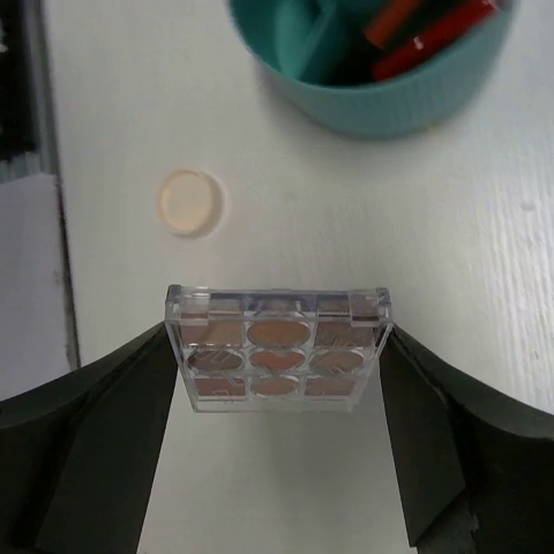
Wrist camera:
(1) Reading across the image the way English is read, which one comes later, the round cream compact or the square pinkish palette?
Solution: the square pinkish palette
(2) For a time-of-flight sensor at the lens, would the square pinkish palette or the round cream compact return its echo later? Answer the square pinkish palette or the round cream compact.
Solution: the round cream compact
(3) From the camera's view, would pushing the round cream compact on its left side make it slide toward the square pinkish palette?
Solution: yes
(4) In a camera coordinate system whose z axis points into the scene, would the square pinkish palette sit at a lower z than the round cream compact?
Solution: yes
